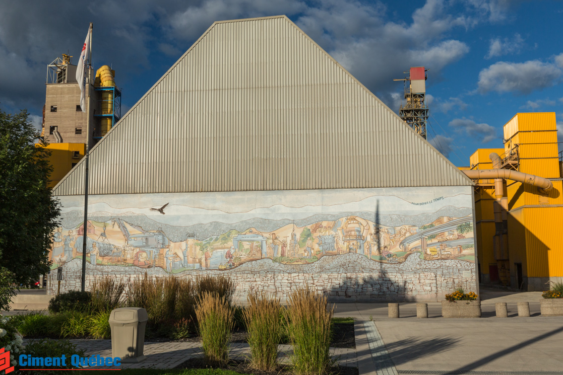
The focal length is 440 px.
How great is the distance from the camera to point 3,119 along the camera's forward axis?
46.6 feet

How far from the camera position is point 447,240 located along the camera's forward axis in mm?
23005

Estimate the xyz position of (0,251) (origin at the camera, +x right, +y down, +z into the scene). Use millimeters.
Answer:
(-7934, 1819, 12322)

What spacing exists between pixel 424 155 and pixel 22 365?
21167 mm

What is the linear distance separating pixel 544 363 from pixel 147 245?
1987 centimetres

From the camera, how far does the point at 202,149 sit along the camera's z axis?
25479mm

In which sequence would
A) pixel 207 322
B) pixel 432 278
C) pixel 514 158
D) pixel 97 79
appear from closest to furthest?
pixel 207 322 < pixel 432 278 < pixel 514 158 < pixel 97 79

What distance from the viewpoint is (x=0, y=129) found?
13928 millimetres

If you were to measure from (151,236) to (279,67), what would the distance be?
12.2m

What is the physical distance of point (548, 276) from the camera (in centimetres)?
2910

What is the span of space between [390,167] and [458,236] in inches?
195

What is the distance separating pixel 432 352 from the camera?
1042 cm

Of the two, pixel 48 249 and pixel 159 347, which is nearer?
pixel 159 347

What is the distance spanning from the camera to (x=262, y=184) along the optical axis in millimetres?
24501

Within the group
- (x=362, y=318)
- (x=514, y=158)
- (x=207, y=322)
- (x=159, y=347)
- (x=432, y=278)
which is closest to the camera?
(x=207, y=322)

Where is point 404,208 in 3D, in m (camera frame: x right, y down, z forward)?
(6.48, 1.09, 23.43)

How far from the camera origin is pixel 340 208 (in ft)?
77.9

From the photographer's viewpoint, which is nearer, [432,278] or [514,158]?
[432,278]

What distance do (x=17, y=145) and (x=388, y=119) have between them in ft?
59.5

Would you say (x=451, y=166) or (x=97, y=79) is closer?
(x=451, y=166)

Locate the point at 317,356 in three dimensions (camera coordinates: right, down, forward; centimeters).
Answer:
(65, 307, 802)

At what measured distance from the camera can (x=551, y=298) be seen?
17660 mm

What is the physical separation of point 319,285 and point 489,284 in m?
22.7
